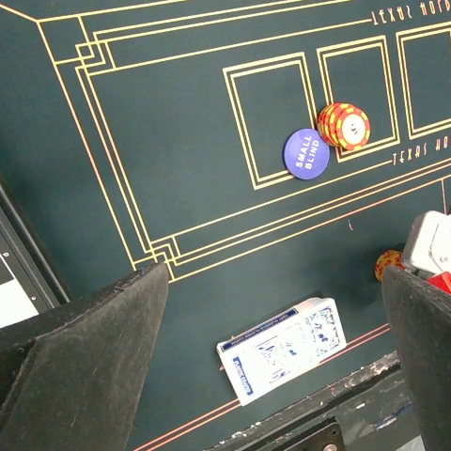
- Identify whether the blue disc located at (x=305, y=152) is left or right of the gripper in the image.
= right
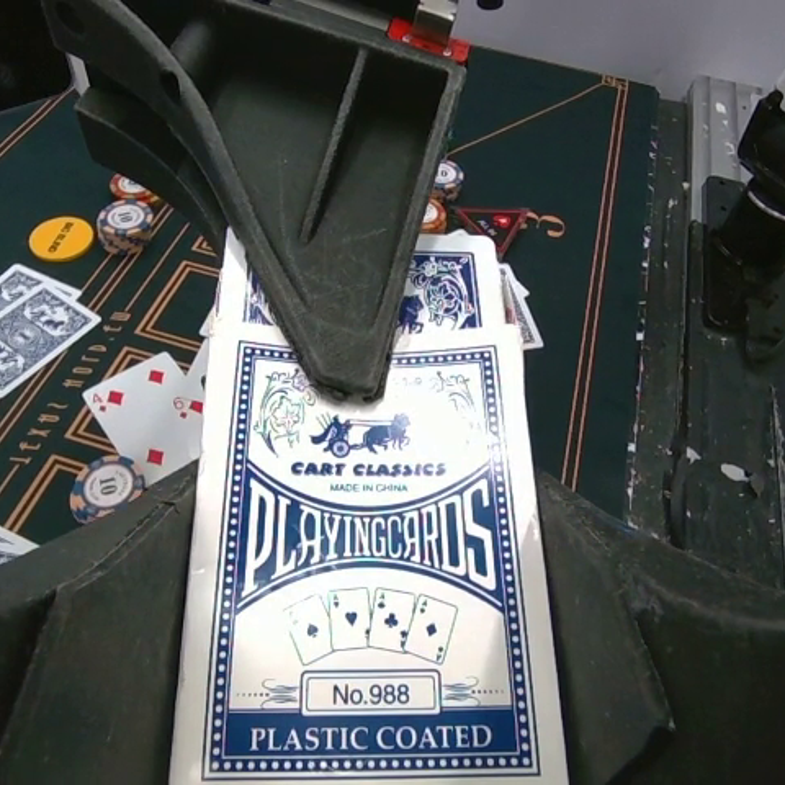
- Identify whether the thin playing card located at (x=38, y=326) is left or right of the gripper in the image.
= left
